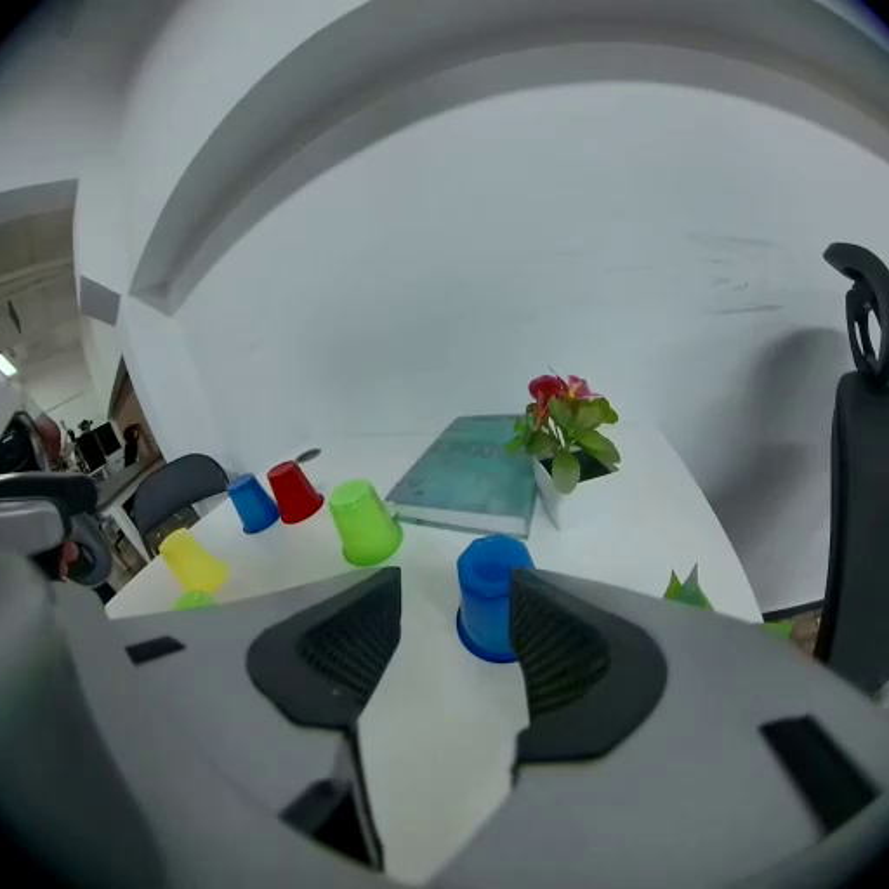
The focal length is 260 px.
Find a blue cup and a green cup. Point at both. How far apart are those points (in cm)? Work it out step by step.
Blue cup: at (485, 566), depth ~ 15.2 cm
Green cup: at (368, 532), depth ~ 25.4 cm
Offset across the image ~ 10.7 cm
Depth offset = 25.4 - 15.2 = 10.2 cm
Distance = sqrt(offset across the image**2 + depth offset**2) = sqrt(10.7**2 + 10.2**2) = 14.8 cm
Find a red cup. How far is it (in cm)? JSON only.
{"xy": [296, 499], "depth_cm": 34.6}
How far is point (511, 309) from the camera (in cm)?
38.3
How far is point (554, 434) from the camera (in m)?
0.226
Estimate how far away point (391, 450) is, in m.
0.506
